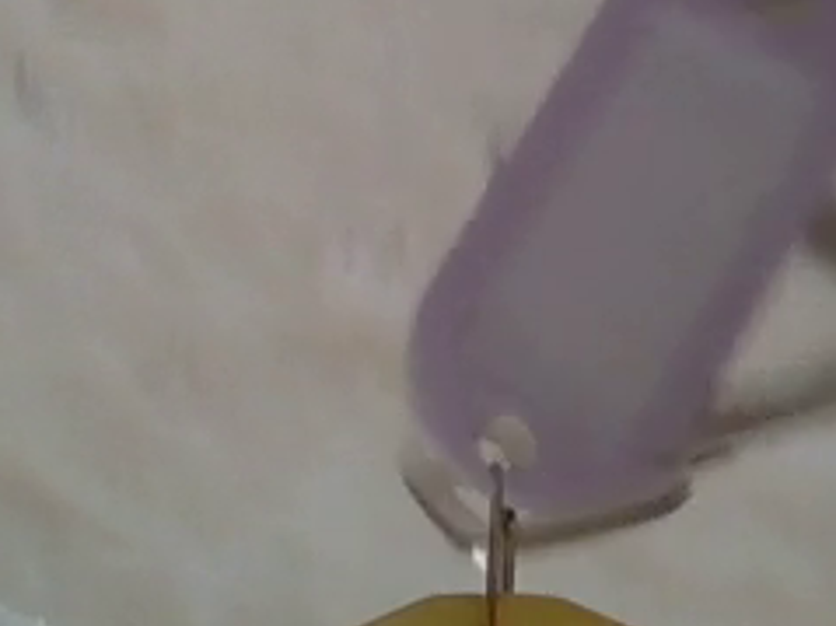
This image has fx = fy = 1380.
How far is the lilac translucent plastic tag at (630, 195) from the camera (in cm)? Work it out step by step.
True size: about 2.6 cm
Edge pixels: (522, 141), (775, 269)
Apparent size = sqrt((775 - 522)^2 + (269 - 141)^2) = 284 px
Distance = focal length * true size / apparent size = 1380 * 2.6 / 284 = 12.6 cm
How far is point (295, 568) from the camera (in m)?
0.191
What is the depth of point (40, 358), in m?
0.182
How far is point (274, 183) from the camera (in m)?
0.146
